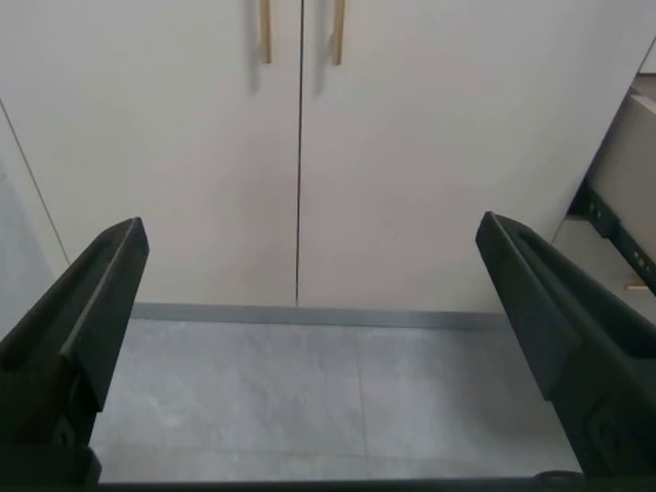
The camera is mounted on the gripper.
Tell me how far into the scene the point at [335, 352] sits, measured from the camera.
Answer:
36.7 inches.
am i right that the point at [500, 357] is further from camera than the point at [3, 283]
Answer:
Yes.
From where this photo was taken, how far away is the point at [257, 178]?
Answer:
25.4 inches.
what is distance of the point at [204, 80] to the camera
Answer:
21.5 inches.
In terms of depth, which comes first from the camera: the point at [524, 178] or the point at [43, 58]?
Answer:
The point at [43, 58].
